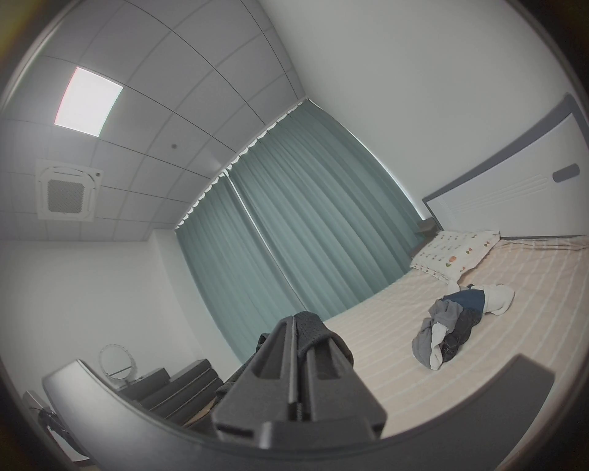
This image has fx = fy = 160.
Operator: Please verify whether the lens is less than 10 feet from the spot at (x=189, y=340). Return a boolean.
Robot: True
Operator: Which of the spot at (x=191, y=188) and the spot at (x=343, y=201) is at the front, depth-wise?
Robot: The spot at (x=343, y=201)
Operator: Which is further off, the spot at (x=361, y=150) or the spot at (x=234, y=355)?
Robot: The spot at (x=234, y=355)
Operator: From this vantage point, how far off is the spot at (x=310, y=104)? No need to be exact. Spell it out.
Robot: Six feet
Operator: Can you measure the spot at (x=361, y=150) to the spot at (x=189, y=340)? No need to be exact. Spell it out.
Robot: Twelve feet
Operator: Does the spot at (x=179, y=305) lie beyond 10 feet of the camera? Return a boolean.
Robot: False
